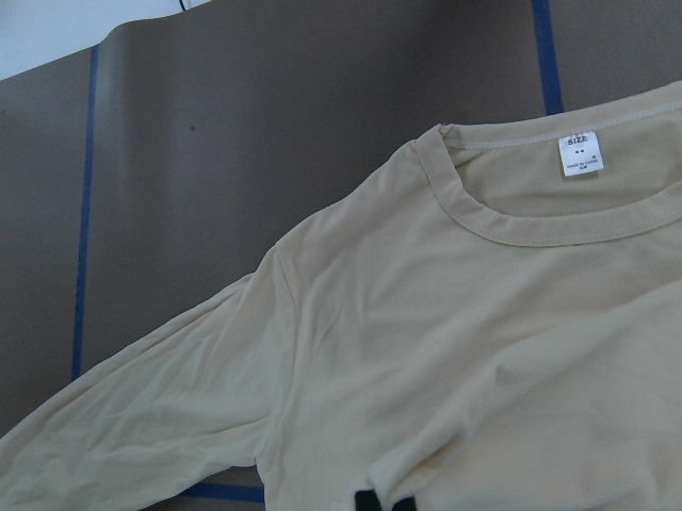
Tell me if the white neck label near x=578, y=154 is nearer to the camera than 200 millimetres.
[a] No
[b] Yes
[a]
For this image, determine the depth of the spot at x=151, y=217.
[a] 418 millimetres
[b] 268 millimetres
[a]
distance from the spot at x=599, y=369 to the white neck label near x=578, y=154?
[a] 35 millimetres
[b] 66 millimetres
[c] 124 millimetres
[c]
